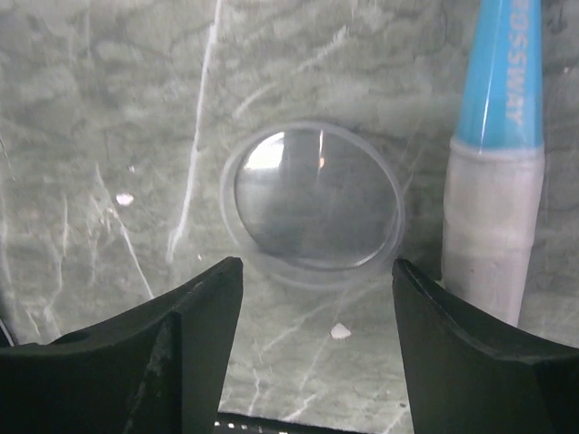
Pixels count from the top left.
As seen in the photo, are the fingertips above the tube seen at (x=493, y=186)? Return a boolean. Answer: false
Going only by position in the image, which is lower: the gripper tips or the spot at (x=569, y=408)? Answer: the spot at (x=569, y=408)
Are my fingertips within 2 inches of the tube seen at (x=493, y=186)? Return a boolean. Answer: false
